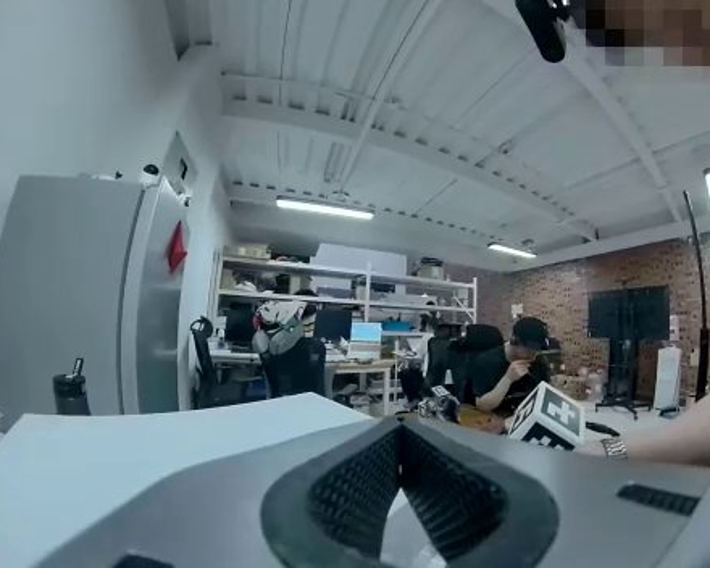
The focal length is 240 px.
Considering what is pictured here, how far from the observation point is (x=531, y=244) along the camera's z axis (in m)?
3.574

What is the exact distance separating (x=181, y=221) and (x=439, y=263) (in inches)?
140.50

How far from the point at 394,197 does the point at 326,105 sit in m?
1.724

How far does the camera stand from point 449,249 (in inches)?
168.42

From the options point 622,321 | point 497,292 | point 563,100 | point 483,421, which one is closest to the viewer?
point 483,421

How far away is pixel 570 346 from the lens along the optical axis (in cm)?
329.3

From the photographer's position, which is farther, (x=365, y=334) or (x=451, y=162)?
(x=365, y=334)

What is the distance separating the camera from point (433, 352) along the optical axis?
7.941ft

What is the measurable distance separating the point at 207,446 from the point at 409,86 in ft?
7.362

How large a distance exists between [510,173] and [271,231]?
334.6 centimetres

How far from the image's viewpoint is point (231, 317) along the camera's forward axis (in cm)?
276.7

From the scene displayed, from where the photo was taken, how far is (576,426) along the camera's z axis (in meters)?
0.163

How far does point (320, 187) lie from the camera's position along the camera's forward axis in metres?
3.305

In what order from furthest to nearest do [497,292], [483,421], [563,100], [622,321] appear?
[497,292]
[622,321]
[563,100]
[483,421]

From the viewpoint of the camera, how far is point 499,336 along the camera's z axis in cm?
152.8

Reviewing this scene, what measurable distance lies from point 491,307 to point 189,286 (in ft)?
18.528

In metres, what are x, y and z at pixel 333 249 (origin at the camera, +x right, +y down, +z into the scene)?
(-0.362, -0.571, 4.047)

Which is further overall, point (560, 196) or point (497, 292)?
point (497, 292)

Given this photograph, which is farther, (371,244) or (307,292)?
(371,244)

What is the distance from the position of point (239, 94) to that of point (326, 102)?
0.752 meters

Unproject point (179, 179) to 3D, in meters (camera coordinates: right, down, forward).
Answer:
(-1.131, -0.667, 1.392)

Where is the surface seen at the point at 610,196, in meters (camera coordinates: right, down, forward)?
(3.244, -1.245, 2.080)

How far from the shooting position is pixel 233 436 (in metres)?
0.249
